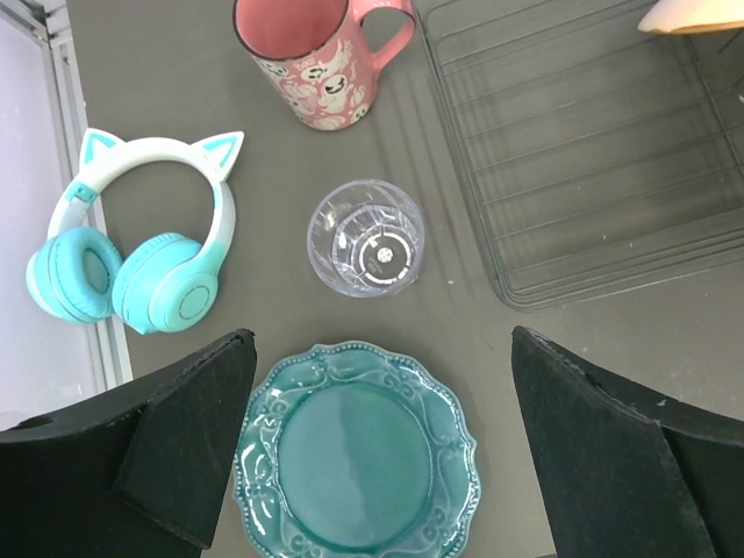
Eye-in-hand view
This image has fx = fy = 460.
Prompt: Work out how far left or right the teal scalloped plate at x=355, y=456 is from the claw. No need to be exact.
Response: Left 2 cm

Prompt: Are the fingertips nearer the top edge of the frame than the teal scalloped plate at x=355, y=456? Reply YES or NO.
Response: YES

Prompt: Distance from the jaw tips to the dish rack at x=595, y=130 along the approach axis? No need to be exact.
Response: About 26 cm

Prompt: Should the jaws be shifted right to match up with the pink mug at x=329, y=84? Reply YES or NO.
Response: NO

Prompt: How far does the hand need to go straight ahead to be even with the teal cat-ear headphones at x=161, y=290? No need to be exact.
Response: About 14 cm

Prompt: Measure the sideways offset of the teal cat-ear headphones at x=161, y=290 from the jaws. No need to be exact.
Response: Left 18 cm

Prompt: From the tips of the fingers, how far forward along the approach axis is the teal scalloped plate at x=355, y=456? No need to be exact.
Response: About 5 cm

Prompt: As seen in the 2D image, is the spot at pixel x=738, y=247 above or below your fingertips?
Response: Above

